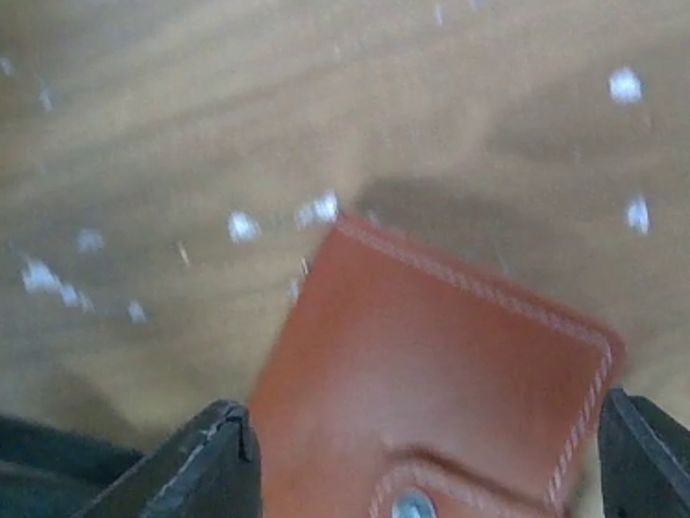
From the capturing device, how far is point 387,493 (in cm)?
15.6

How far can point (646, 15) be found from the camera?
16.3cm

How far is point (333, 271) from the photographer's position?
16.7cm

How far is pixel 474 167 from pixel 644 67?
0.047 metres

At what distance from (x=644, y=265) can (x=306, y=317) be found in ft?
0.256

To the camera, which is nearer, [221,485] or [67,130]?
[221,485]

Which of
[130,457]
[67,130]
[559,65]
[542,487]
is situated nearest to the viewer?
[542,487]

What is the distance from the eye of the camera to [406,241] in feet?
0.538

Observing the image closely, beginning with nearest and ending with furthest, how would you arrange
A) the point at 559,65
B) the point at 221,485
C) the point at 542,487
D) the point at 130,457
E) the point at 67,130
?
the point at 221,485 < the point at 542,487 < the point at 559,65 < the point at 130,457 < the point at 67,130

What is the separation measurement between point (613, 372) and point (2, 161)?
0.190 metres

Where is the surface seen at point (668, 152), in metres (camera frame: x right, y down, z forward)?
(0.075, -0.024, 0.159)

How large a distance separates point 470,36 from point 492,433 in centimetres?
9.7

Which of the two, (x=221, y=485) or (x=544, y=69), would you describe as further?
(x=544, y=69)

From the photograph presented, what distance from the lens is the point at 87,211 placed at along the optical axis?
219 millimetres

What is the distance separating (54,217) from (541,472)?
0.156 m

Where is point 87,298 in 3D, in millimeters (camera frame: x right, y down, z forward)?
(-72, 11, 215)

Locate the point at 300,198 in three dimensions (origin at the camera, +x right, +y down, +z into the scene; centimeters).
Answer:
(-1.1, -1.6, 19.3)

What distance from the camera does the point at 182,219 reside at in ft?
0.678

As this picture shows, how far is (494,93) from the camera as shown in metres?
0.176

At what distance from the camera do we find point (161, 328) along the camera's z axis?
0.674ft

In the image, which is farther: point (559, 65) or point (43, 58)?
point (43, 58)

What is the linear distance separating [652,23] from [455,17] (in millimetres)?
49

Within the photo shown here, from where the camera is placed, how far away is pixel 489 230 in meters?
0.173
